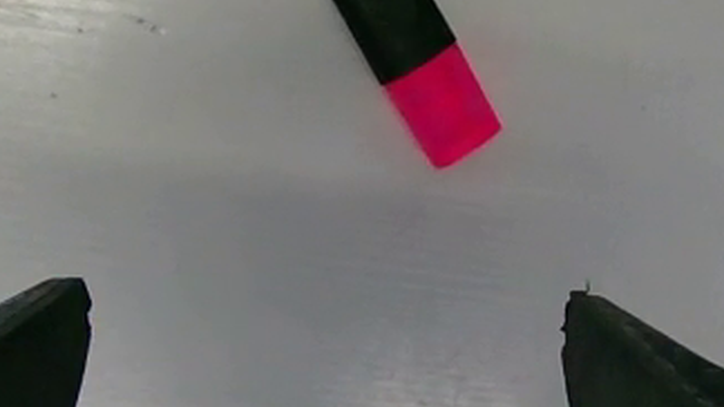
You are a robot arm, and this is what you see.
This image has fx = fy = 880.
How much more must the gripper move forward for its fingers to be level with the pink cap?
Answer:
Approximately 11.4 cm.
Tell me how much farther the gripper must advance to line up with the pink-capped highlighter.
Answer:
Approximately 12.6 cm.
L/R offset to the pink cap from the tips?
Answer:
Right 3.1 cm.
right of the claw: the pink-capped highlighter? (yes/no)
Answer:
Yes.
